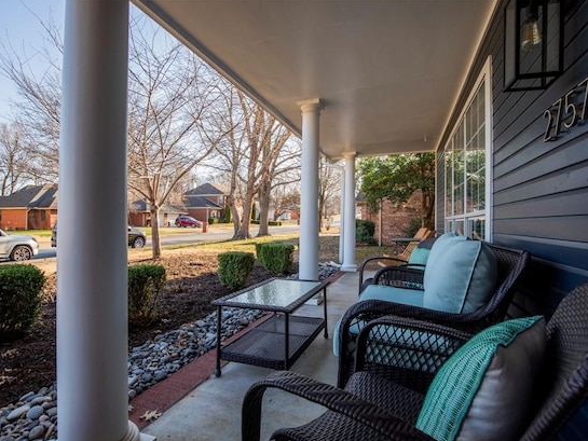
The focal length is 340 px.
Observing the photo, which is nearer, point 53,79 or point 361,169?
point 53,79

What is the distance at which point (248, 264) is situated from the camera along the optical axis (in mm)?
5291

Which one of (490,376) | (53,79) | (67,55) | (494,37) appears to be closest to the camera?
(490,376)

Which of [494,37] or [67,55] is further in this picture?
[494,37]

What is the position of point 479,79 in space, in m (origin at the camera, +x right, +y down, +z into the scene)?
(1.70, -1.30, 3.24)

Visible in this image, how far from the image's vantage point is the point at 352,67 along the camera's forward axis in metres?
3.55

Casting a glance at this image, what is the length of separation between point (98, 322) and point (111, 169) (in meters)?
0.65

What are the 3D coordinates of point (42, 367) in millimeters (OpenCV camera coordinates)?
(-1879, 1097, 2412)

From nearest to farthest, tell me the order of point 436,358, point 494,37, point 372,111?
point 436,358 < point 494,37 < point 372,111

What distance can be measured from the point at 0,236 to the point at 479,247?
1116 cm

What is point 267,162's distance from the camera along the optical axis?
13198 mm

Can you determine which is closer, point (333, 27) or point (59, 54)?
point (333, 27)

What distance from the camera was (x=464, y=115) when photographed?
419 centimetres

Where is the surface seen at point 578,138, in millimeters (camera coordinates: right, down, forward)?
(1082, -312, 1360)

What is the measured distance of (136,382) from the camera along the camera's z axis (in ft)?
7.38

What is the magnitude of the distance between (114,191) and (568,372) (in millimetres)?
1568

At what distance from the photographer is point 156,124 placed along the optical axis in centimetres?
720

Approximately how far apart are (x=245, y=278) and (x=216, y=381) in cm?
293

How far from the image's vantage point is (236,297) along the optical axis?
8.84ft

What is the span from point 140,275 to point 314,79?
2.82m

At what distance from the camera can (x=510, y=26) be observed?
1857mm

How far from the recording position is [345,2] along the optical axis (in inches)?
99.3

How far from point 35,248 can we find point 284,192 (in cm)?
1514
